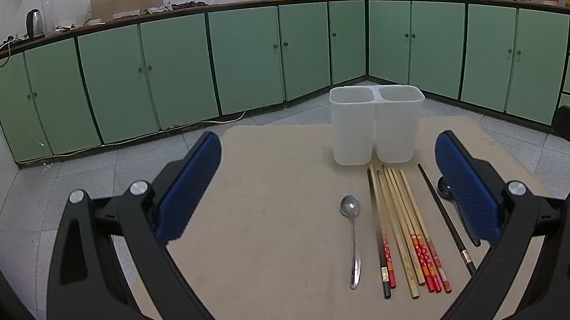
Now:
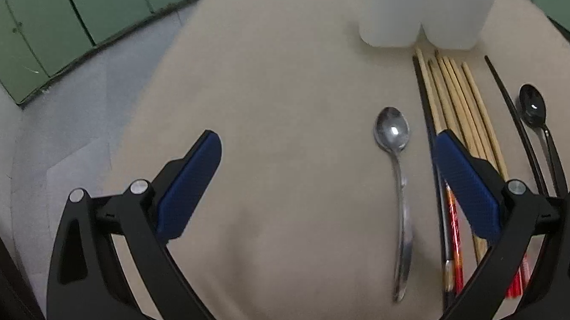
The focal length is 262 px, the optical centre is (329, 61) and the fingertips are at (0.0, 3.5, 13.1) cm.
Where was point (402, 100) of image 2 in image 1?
[358, 192]
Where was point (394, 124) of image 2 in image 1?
[351, 203]
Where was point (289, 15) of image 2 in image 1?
[284, 147]
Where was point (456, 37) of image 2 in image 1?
[396, 155]
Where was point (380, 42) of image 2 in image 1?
[347, 162]
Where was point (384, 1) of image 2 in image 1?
[344, 138]
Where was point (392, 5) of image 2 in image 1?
[349, 140]
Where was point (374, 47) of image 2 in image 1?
[343, 165]
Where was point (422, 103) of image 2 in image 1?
[370, 193]
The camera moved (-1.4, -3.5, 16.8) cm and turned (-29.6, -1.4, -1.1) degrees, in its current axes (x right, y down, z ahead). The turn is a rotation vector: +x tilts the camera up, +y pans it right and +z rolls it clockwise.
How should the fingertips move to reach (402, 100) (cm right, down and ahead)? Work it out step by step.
In image 1: (358, 192)
Lens distortion: too large to triangulate
Depth ≈ 20.8 cm
Right of the camera ≈ 6.1 cm
Down from the camera ≈ 3.2 cm
Offset = (right, down, depth) − fingertips = (6.1, 3.2, 20.8) − (0.0, 3.5, 13.1) = (6.1, -0.3, 7.7) cm
Between the fingers? no
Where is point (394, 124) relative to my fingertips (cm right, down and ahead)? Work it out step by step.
In image 1: (351, 203)
Lens distortion: too large to triangulate
Depth ≈ 18.9 cm
Right of the camera ≈ 4.9 cm
Down from the camera ≈ 4.8 cm
Offset = (right, down, depth) − fingertips = (4.9, 4.8, 18.9) − (0.0, 3.5, 13.1) = (4.9, 1.3, 5.8) cm
Between the fingers? no
